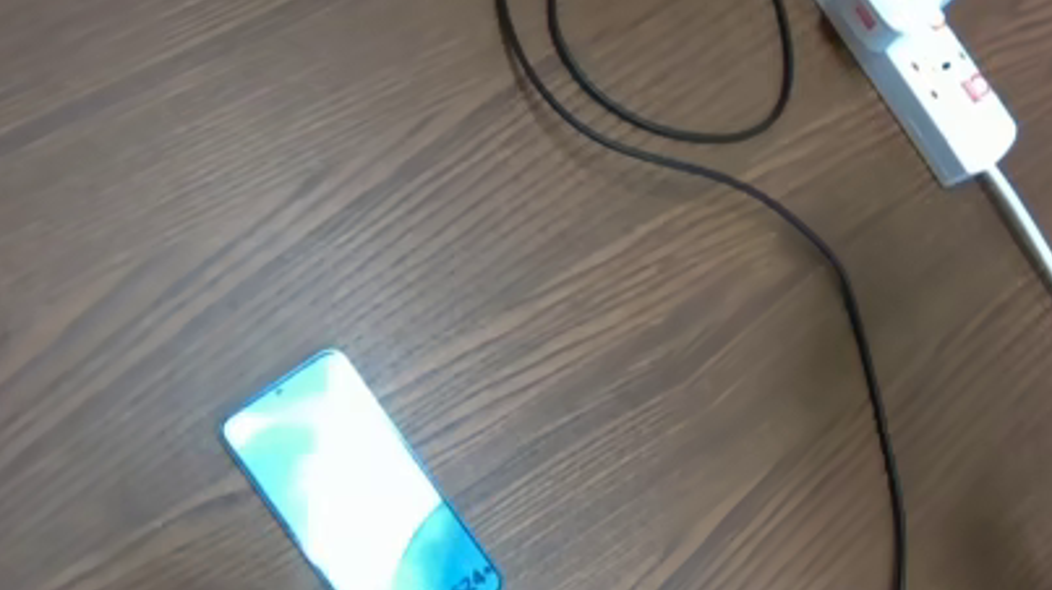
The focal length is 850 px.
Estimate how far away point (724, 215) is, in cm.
53.3
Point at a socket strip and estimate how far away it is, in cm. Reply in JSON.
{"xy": [941, 95], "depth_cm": 55.9}
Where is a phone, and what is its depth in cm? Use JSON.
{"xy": [319, 447], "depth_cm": 44.2}
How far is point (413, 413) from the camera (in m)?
0.464
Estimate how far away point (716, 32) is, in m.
0.555
